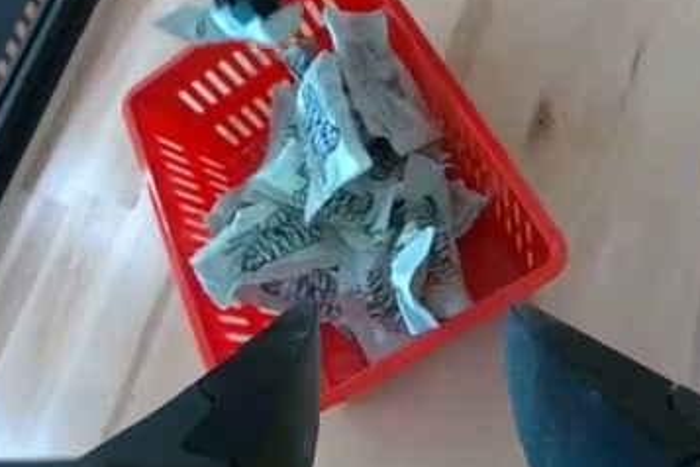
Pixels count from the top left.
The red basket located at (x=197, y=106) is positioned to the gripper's left.
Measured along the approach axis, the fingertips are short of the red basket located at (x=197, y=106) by 17.0 centimetres.
